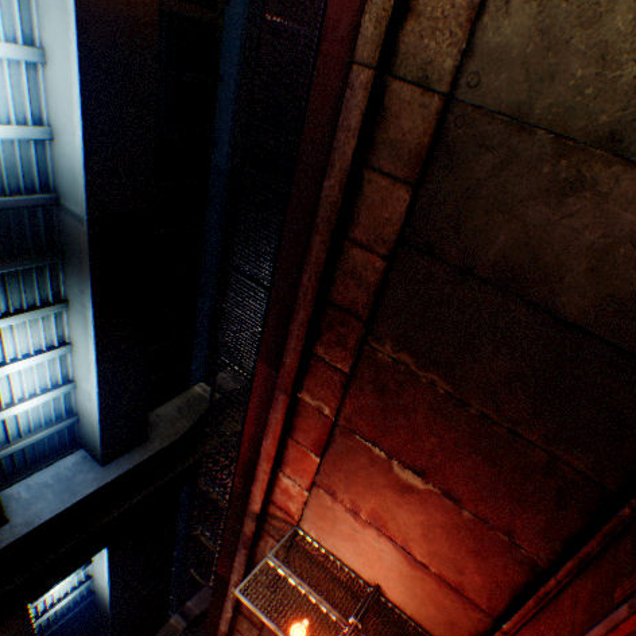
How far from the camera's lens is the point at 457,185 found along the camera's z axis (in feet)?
19.5

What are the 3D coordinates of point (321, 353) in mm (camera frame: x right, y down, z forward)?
(108, 709, 8379)

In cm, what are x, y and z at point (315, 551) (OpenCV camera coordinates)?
(-1, 593, 1065)

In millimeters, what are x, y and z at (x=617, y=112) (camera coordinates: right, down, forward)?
(3386, -2306, 4670)

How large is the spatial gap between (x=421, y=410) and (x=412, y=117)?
15.3ft

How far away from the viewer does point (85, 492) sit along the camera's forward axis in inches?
667

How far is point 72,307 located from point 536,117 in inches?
575

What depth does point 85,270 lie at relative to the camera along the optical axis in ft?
44.8

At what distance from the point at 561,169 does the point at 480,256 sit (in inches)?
57.8

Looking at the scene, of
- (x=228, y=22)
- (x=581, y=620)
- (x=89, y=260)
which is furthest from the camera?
(x=228, y=22)

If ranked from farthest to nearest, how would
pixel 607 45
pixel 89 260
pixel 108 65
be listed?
1. pixel 89 260
2. pixel 108 65
3. pixel 607 45

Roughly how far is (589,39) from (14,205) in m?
13.3

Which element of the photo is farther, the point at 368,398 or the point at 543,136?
the point at 368,398

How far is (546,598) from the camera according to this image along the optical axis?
6834 millimetres

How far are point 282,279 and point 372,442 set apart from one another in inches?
145

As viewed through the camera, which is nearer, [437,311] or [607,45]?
[607,45]

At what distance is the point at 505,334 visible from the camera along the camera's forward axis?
6.16 metres

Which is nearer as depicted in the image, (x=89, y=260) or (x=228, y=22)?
(x=89, y=260)

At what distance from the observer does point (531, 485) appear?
21.7ft

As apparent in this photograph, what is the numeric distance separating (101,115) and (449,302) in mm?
10226

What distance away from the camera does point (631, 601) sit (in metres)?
4.46

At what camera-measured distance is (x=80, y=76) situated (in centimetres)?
1093

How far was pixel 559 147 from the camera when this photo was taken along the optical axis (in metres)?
5.09
